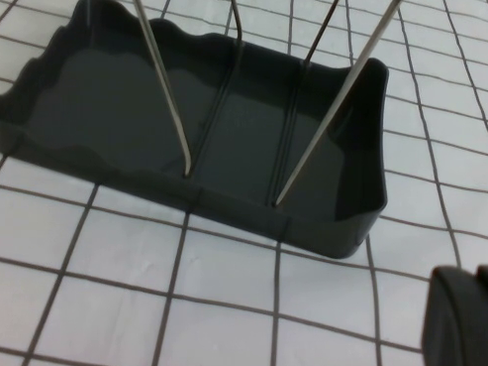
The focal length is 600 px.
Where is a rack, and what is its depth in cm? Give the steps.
Position in the image: (115, 111)
Edge pixels: (56, 33), (385, 79)
Span in the image = √((385 - 56)² + (79 - 33)²) = 332 px
Actual span ≈ 21.4 cm
Distance from the camera = focal length × actual span / span in the image = 600 × 21.4 / 332 = 38.7 cm
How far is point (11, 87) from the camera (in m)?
0.34
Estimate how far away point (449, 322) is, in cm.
9.9
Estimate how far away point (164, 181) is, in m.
0.30
